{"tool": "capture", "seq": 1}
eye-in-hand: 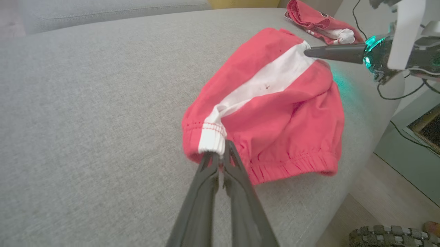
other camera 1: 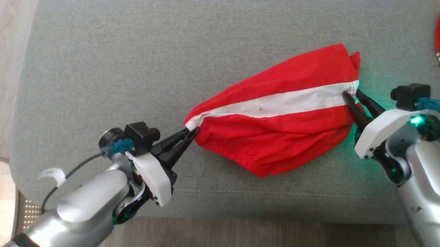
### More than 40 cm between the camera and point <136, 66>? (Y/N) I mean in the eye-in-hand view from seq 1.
N

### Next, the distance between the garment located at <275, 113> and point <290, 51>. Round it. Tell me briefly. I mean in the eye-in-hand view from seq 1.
The garment located at <275, 113> and point <290, 51> are 12 cm apart.

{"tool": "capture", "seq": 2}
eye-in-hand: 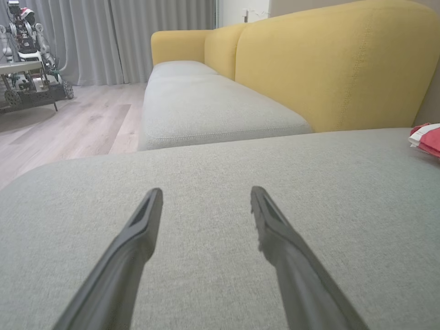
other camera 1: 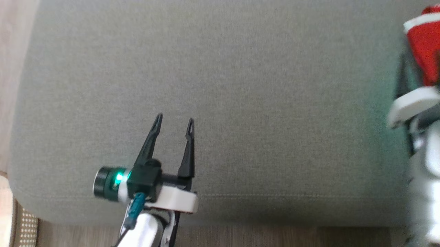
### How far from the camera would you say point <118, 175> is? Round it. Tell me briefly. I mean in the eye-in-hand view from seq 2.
Looking through the camera, point <118, 175> is about 36 cm away.

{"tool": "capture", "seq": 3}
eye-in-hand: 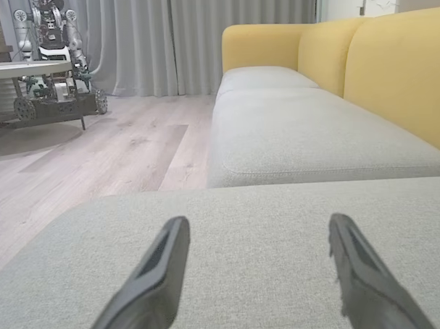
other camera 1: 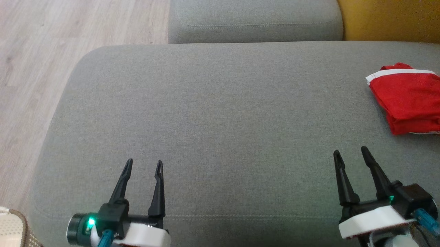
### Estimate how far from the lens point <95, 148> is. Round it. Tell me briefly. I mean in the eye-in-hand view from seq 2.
The photo places point <95, 148> at a depth of 136 cm.

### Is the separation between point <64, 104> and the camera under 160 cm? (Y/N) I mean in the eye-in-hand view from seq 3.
N

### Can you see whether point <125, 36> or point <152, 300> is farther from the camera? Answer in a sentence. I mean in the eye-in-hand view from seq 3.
In terms of distance to the camera, between point <125, 36> and point <152, 300> the larger belongs to point <125, 36>.

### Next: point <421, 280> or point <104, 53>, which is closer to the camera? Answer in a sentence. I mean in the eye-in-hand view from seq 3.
From the camera's viewpoint, the closer of point <421, 280> and point <104, 53> is point <421, 280>.

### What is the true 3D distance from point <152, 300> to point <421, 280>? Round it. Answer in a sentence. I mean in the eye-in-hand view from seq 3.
Measured point to point, point <152, 300> and point <421, 280> are 32 cm apart.

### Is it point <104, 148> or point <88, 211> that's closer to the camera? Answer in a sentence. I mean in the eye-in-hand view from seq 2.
In the depth comparison of point <104, 148> and point <88, 211>, the closer one is point <88, 211>.

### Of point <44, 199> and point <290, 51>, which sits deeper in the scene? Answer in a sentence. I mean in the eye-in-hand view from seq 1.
Between point <44, 199> and point <290, 51>, the greater distance from the camera belongs to point <290, 51>.

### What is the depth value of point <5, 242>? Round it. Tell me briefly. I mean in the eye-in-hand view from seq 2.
Point <5, 242> lies at roughly 24 cm from the camera.

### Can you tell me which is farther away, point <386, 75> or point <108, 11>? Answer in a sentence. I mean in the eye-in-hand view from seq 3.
Of point <386, 75> and point <108, 11>, the one farther from the camera is point <108, 11>.

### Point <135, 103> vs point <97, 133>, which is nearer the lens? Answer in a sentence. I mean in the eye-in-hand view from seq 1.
Of point <135, 103> and point <97, 133>, the camera is closer to point <97, 133>.

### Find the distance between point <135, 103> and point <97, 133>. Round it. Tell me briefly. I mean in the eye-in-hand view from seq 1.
Between point <135, 103> and point <97, 133>, the distance is 5 cm.

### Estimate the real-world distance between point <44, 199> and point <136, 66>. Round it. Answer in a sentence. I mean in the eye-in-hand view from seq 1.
Point <136, 66> lies at a distance from point <44, 199> of about 17 cm.

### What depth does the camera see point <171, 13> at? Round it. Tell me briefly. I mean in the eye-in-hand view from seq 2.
The range from the camera to point <171, 13> is 325 cm.

